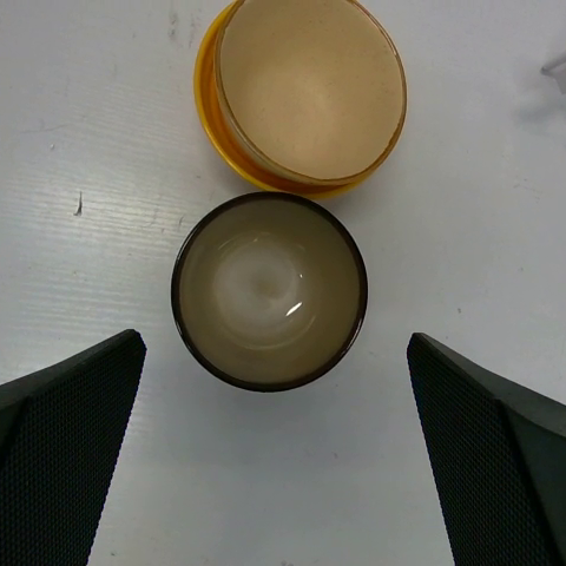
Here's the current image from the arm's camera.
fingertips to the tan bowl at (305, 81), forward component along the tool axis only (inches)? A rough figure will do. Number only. 8
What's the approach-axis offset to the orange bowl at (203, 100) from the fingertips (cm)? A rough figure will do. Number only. 16
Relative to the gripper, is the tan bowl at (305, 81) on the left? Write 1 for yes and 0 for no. 0
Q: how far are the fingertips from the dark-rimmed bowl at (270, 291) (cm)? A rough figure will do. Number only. 16
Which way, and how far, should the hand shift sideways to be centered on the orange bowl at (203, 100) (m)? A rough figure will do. 0.05 to the left
